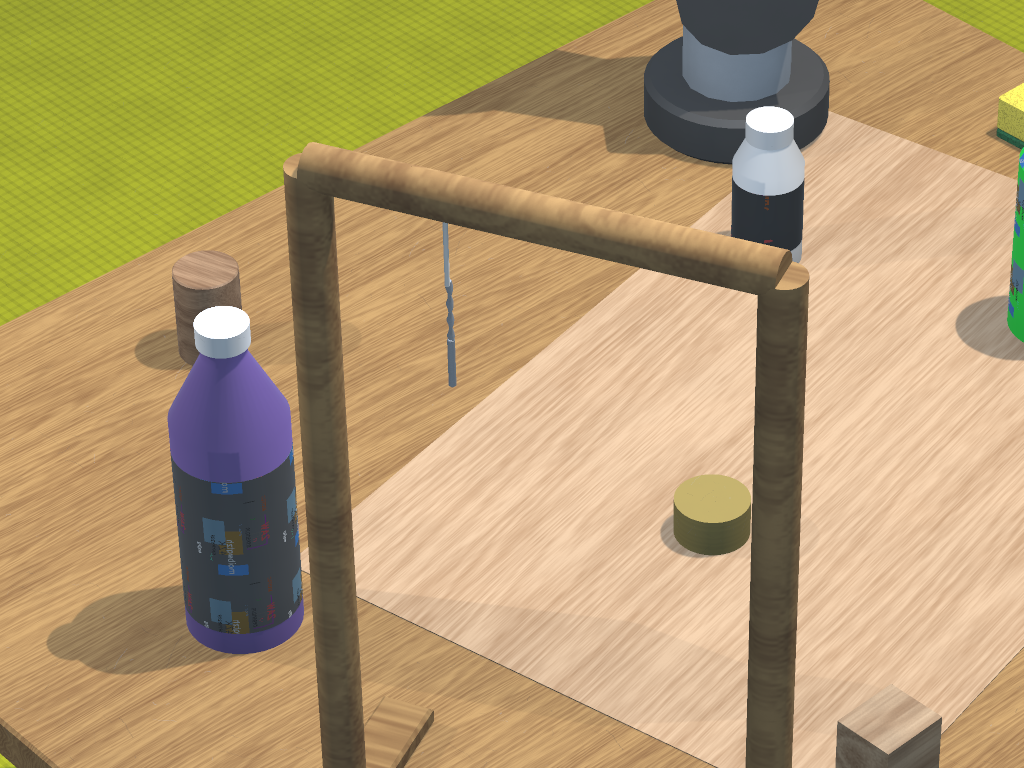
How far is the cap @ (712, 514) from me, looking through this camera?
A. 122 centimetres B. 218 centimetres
B
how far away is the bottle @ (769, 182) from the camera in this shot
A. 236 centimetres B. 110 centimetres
A
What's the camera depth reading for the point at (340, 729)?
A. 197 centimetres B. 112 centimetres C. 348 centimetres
A
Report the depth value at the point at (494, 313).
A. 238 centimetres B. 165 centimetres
A
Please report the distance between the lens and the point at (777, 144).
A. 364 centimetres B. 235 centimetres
B
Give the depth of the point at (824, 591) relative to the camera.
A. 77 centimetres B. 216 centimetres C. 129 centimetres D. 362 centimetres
B
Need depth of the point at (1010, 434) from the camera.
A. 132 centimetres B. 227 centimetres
B
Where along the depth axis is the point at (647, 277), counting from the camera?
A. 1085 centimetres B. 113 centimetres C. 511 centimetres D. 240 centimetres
D
